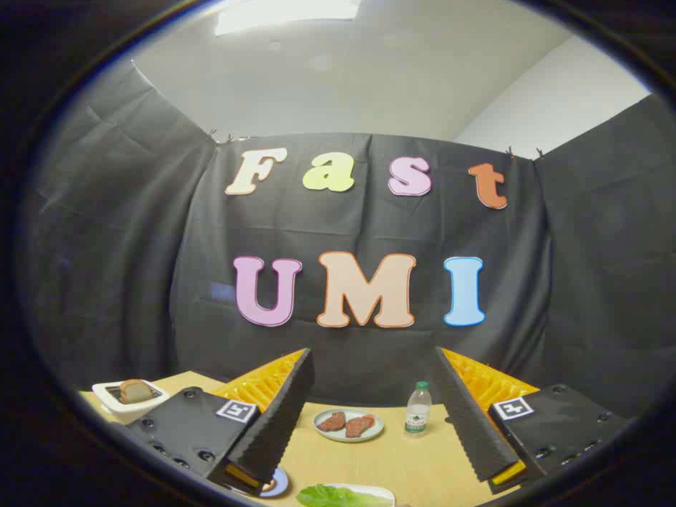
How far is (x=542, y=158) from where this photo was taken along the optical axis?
0.814 metres

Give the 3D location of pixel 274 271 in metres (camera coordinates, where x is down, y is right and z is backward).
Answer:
(0.081, -0.260, -0.932)

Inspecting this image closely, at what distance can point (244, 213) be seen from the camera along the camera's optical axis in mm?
1018

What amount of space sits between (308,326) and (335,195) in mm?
615

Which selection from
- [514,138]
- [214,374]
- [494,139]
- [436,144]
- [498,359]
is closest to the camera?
[498,359]

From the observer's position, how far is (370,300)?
2.732 feet

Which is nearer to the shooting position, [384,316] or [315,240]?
[384,316]

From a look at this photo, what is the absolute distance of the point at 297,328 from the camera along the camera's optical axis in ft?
2.806

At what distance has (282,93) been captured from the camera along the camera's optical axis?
1614 millimetres

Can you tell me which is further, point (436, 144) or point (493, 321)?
point (436, 144)

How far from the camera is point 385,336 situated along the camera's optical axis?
79.7 centimetres

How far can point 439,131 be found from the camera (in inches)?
79.45

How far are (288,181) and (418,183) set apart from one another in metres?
0.580

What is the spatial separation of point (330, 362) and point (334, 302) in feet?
0.871

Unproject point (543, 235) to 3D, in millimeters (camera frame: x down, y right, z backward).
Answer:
(-106, 918, -769)

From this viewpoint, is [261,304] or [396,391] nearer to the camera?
[396,391]

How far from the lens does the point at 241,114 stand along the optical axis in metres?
1.781

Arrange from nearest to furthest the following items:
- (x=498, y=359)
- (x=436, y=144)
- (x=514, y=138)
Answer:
(x=498, y=359), (x=436, y=144), (x=514, y=138)

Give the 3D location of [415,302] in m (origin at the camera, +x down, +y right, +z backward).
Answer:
(0.206, 0.279, -0.814)

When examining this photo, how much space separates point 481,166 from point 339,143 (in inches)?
28.32

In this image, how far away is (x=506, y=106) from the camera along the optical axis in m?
1.158

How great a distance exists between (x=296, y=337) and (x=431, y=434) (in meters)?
0.617

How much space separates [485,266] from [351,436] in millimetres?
837
